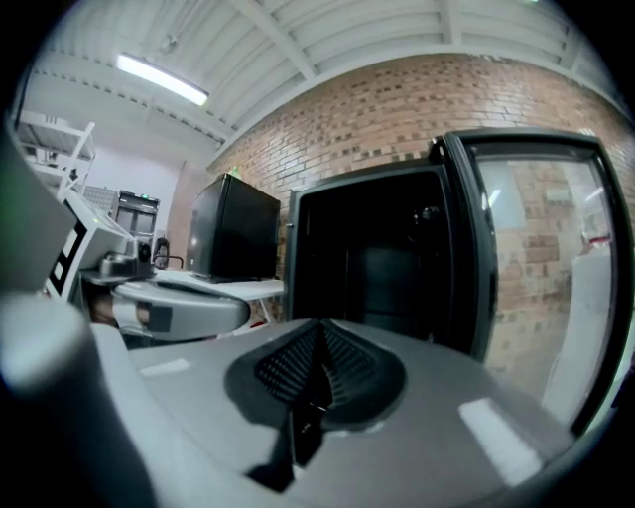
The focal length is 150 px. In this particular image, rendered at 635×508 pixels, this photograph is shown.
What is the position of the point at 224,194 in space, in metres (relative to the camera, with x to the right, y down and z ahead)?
(-0.420, -0.247, 0.586)

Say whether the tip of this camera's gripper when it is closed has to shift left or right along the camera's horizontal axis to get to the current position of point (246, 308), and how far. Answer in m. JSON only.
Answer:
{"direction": "left", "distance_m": 0.055}

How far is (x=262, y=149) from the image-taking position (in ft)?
4.091

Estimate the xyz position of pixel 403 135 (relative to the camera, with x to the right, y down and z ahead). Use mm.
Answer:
(433, -588, 596)

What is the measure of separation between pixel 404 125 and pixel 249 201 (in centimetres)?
91.3

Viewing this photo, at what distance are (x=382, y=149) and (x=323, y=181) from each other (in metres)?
0.562

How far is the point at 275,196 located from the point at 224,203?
479 millimetres

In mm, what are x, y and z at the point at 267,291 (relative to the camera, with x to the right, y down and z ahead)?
(-186, 149, 518)

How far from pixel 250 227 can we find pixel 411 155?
34.02 inches

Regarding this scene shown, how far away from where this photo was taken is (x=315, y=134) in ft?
2.966

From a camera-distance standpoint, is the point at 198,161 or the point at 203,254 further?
the point at 198,161

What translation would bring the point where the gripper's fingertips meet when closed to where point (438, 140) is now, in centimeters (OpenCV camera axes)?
(21.4, -24.3, 7.7)

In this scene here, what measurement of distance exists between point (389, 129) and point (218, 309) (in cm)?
99.1

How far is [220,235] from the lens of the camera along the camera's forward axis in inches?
22.67

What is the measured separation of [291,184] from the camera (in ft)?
3.117

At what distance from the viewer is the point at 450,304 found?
185 millimetres

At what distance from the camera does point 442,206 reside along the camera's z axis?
0.717 ft

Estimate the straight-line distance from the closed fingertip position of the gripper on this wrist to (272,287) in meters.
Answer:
0.551

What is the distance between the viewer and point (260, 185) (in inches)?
45.35

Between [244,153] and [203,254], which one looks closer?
[203,254]

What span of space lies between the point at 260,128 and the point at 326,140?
3.720 feet

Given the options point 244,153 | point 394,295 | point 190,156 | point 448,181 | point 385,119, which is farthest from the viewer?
point 190,156

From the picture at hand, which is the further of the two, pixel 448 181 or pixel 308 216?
pixel 308 216

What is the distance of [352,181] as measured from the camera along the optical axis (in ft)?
0.990

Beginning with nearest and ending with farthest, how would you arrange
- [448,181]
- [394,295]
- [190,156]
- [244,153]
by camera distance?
[448,181]
[394,295]
[244,153]
[190,156]

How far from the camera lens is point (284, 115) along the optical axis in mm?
1170

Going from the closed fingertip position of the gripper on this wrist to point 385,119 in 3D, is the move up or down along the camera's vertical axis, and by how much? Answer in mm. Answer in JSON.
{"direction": "up", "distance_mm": 794}
